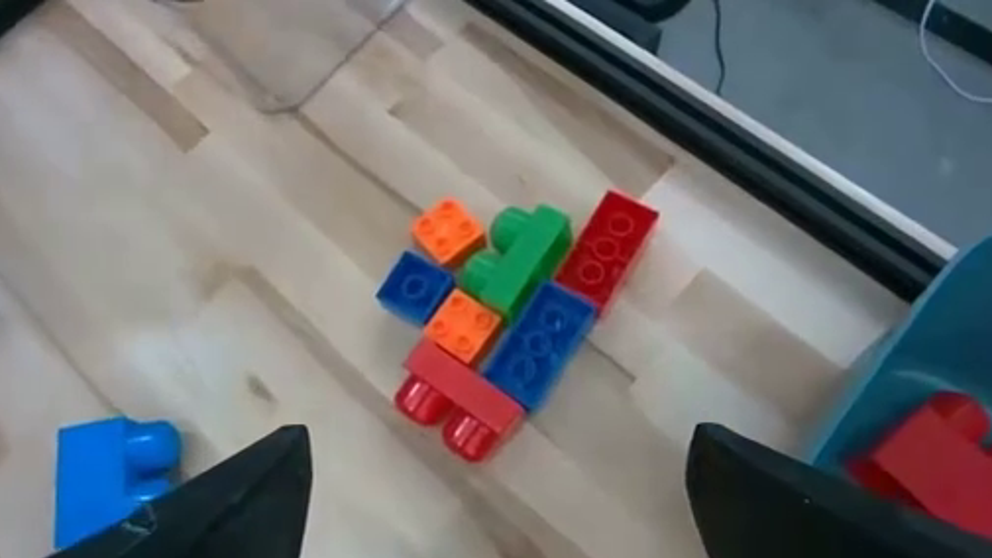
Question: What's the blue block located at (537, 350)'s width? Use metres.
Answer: 0.034 m.

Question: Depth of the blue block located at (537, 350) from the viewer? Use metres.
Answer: 0.335 m.

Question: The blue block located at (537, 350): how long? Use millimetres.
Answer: 63 mm.

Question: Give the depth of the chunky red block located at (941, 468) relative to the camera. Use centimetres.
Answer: 27.7 cm.

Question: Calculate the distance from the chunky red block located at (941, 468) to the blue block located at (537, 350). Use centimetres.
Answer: 18.7 cm.

